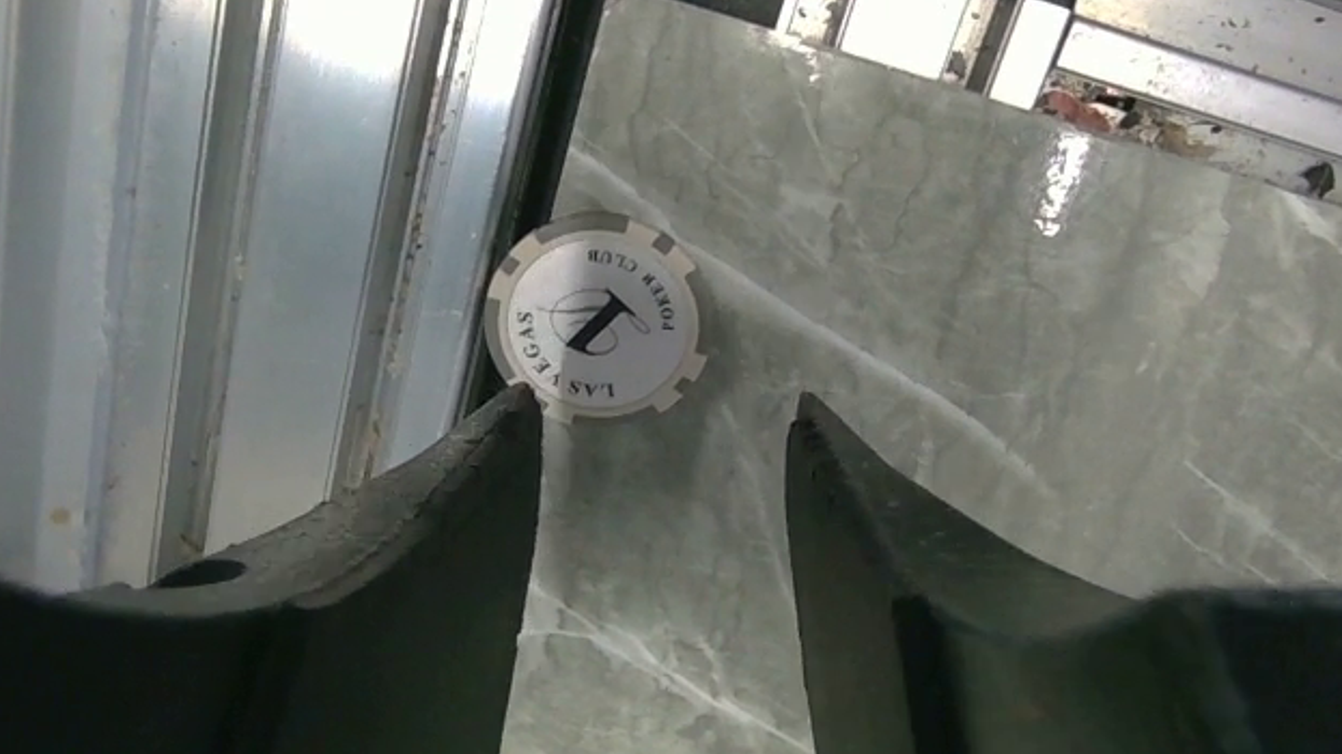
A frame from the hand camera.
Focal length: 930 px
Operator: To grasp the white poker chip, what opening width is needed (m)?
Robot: 0.038
